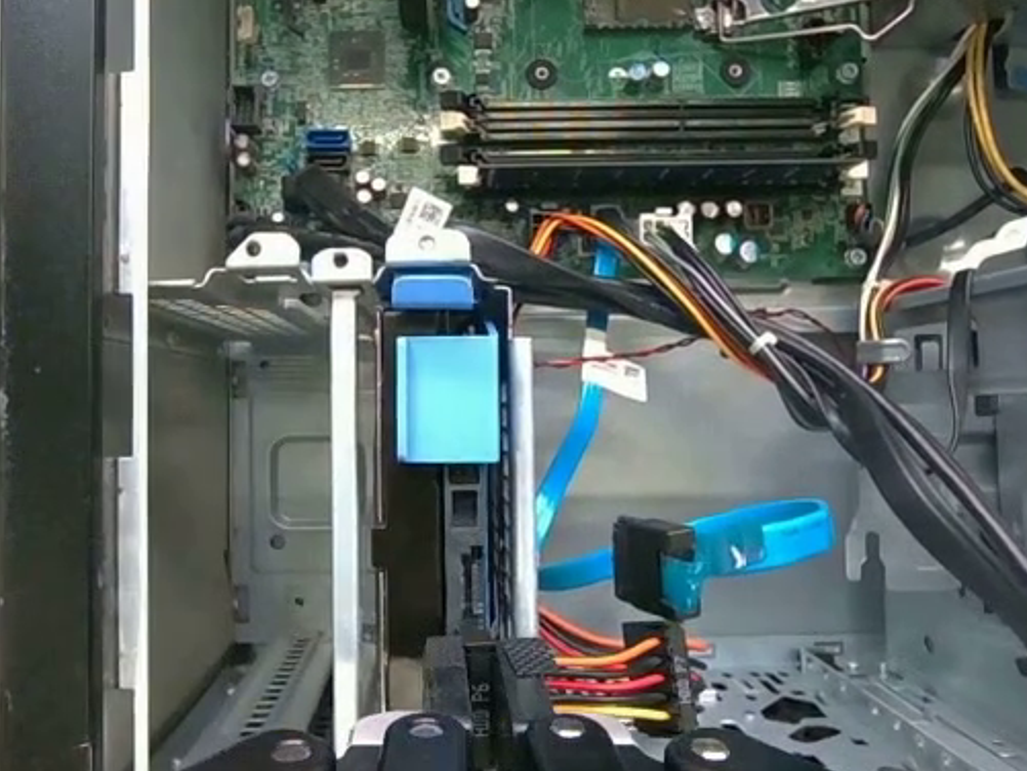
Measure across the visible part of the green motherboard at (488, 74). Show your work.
Physical size ≈ 24.1 cm
Edge pixels: (234, 74), (861, 74)
Size in pixels = 861 - 234 = 627 px
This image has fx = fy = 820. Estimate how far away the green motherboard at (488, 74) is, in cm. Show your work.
Depth = focal length · physical size / size in pixels = 820 · 24.1 / 627 = 31.5 cm
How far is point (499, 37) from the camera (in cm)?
31.4
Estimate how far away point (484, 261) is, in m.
0.242
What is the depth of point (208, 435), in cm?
29.1
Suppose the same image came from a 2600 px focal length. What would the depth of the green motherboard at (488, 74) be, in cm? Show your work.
Depth = focal length · physical size / size in pixels = 2600 · 24.1 / 627 = 99.9 cm
